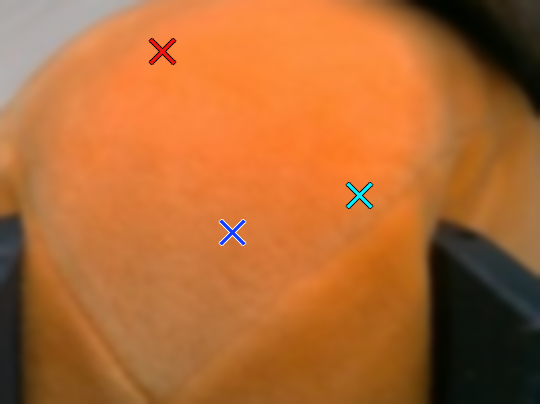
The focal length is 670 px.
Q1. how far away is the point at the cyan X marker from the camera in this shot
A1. About 8.4 centimeters from the camera.

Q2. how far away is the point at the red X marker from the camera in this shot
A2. Roughly 9.4 centimeters.

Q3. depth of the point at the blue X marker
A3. The point at the blue X marker sits about 8.2 centimeters away.

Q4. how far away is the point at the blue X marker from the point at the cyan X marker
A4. About 1.6 centimeters.

